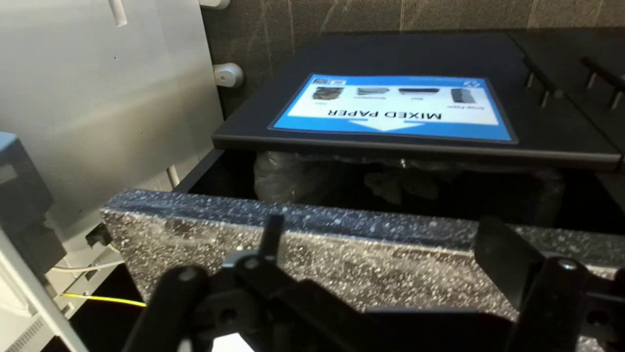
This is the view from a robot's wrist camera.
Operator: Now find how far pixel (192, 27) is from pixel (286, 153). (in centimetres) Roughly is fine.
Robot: A string stretched from pixel (286, 153) to pixel (192, 27) would measure 70 centimeters.
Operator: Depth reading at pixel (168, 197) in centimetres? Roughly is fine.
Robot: Relative to the camera, pixel (168, 197) sits at a depth of 32 centimeters.
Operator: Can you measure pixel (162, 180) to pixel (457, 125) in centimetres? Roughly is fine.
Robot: Taking depth into account, pixel (162, 180) and pixel (457, 125) are 74 centimeters apart.
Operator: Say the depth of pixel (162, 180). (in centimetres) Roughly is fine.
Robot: The depth of pixel (162, 180) is 91 centimeters.
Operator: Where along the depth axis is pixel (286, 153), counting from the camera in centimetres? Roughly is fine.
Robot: From the viewpoint of this photo, pixel (286, 153) is 48 centimeters away.
